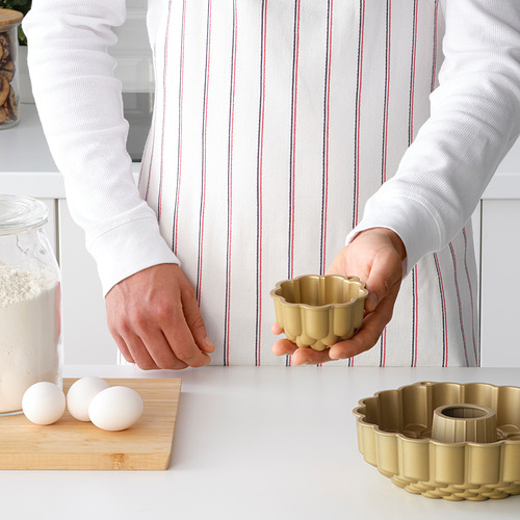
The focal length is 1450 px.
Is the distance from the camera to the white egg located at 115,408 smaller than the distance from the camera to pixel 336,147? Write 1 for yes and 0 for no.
1
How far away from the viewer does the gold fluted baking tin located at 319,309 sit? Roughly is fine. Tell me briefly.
Its depth is about 1.5 m.
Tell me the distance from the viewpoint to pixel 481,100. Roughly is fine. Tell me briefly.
1.8 m from the camera.
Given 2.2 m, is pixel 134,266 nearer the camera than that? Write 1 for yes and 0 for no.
1
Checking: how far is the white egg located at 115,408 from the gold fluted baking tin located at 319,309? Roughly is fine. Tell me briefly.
Straight line: 0.2 m.
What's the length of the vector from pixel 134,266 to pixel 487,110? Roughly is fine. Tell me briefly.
0.5 m
